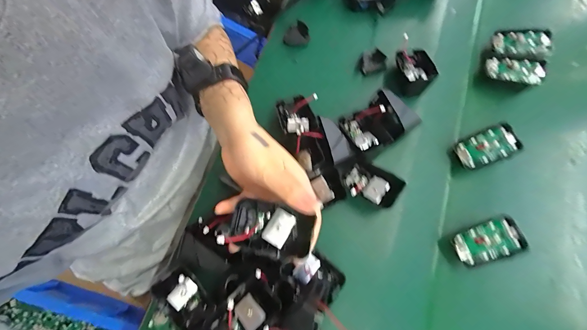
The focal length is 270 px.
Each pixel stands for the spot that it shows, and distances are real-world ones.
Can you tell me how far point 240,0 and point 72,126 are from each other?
0.62 metres

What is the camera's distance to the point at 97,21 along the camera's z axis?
18.6 centimetres

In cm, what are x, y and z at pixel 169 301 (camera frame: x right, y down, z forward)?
(-13.3, 14.7, 29.1)

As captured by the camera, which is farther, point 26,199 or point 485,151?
point 485,151

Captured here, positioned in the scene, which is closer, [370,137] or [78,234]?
[78,234]

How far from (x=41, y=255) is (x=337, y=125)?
32.6cm

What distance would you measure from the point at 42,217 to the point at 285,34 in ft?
1.20

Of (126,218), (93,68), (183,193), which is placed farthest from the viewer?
(183,193)

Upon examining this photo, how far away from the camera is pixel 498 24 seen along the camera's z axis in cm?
52.6

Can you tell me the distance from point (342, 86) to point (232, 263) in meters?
0.28

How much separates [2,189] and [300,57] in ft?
1.16

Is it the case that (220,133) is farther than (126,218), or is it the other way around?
(126,218)

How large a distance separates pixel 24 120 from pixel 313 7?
1.292 feet

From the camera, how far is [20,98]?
0.16m

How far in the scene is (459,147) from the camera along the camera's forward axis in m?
0.36

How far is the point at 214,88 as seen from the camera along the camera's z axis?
0.31 meters

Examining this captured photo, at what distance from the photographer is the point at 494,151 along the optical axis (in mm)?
352

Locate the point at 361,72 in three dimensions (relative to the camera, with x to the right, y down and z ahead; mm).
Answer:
(100, -136, 402)

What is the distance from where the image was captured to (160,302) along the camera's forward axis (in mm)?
284

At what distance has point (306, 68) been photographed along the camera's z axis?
0.40 m

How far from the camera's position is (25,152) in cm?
18.2

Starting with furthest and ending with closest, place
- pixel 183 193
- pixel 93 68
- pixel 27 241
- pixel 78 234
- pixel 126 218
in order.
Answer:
1. pixel 183 193
2. pixel 126 218
3. pixel 78 234
4. pixel 27 241
5. pixel 93 68

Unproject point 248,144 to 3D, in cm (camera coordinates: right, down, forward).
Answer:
(-4.2, -1.9, 24.9)
